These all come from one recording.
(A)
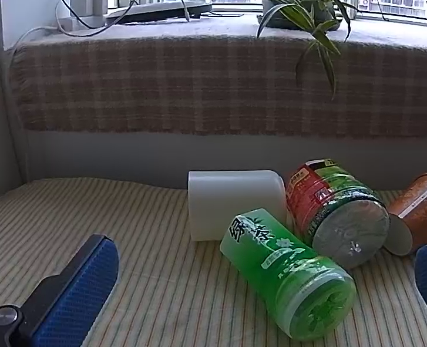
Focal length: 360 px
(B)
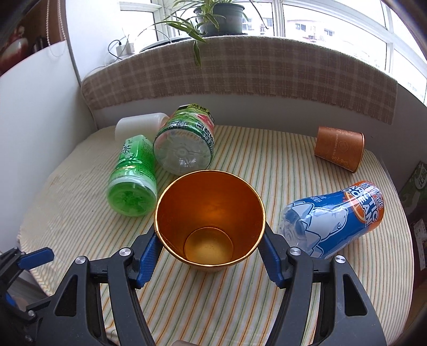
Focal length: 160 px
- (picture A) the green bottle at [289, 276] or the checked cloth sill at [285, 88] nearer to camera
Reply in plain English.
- Closer: the green bottle
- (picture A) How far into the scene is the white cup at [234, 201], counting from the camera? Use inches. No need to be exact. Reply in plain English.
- 13 inches from the camera.
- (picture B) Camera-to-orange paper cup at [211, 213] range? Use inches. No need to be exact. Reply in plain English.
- Looks like 6 inches.
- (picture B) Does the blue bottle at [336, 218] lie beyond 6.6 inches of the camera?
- no
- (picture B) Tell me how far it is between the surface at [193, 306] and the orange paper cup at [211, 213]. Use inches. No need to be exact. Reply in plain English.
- Straight line: 4 inches.
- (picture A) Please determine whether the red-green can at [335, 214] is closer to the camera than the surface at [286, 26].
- yes
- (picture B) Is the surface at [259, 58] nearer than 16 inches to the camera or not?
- yes
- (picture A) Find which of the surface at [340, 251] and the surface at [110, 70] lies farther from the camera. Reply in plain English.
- The surface at [110, 70] sits farther back.
